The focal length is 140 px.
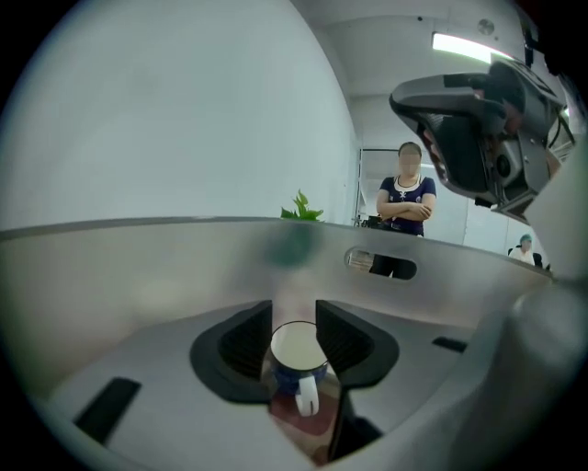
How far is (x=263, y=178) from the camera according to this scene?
1.482 feet

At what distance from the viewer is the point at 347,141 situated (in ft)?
4.335

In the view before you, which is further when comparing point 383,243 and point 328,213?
point 328,213

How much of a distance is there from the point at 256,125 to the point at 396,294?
54.2 centimetres

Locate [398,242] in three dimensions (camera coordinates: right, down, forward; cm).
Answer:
(11.7, 0.9, 13.5)

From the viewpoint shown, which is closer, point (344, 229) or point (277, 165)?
point (344, 229)

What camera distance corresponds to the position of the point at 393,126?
172.0cm

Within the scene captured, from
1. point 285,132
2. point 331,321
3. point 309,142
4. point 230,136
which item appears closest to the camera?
point 331,321

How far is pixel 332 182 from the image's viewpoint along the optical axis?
1.042m

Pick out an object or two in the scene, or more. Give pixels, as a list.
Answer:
- cup (296, 350)

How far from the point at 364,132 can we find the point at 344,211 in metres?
1.776

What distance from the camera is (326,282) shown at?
6.94 inches

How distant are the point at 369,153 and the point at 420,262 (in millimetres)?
2898

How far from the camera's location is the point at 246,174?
1.275 ft

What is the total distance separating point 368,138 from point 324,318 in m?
2.911

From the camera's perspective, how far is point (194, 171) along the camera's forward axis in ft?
0.845

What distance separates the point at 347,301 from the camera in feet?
0.541

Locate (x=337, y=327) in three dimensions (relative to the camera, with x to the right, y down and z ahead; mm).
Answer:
(25, 54, 70)
